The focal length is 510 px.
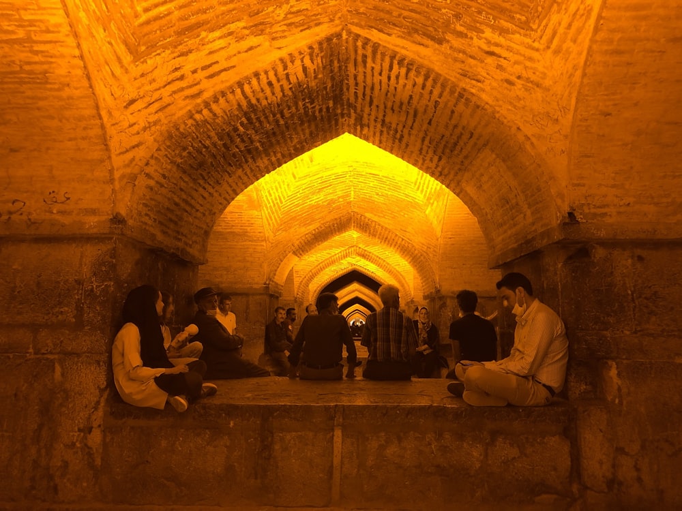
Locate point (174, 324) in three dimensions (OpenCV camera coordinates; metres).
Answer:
(-1.55, 0.65, 4.72)

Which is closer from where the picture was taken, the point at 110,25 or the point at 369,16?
the point at 110,25

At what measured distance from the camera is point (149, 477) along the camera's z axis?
3387 mm

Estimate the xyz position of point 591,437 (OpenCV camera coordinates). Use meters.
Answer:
(1.67, 1.22, 3.38)

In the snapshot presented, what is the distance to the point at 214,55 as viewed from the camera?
3.72 meters

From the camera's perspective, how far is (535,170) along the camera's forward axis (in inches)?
150

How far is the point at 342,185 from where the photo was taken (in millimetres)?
8984

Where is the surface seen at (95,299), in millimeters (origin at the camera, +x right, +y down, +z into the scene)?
(-1730, 310, 3562)

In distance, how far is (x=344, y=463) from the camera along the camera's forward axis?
3.34 m

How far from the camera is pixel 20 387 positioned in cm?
347

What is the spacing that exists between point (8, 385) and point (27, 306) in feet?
1.81

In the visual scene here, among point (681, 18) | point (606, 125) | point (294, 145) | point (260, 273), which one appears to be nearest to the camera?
point (681, 18)

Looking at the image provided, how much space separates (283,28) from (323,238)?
631 cm

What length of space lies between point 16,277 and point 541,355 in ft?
12.0

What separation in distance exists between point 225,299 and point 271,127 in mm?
2064

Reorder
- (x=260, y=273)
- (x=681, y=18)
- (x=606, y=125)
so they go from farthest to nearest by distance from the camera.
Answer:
(x=260, y=273)
(x=606, y=125)
(x=681, y=18)

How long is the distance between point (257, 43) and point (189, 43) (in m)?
0.49

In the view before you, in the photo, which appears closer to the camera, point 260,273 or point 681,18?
point 681,18

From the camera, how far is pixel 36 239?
3658mm

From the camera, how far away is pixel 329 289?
20562 millimetres

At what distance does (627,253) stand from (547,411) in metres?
1.26

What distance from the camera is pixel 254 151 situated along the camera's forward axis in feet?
15.9
